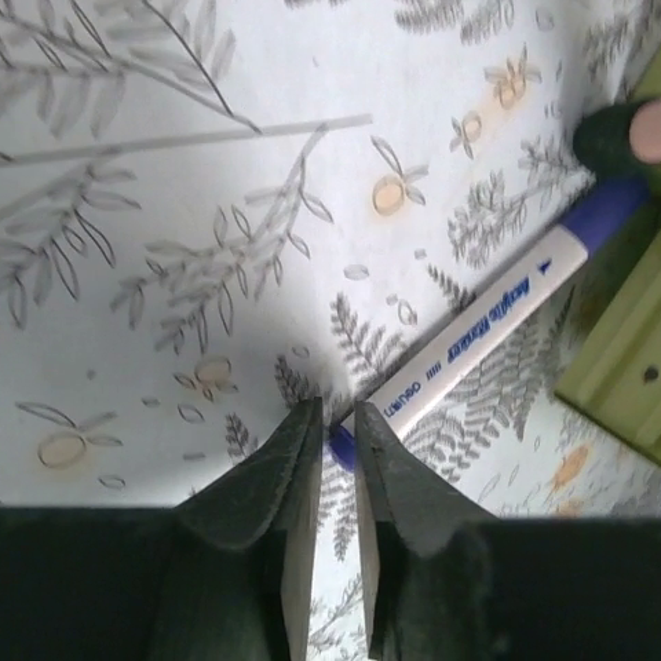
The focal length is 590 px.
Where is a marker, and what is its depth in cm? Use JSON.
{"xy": [596, 216], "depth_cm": 16.9}
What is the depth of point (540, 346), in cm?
20.1
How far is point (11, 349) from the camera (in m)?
0.104
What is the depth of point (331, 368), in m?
0.150
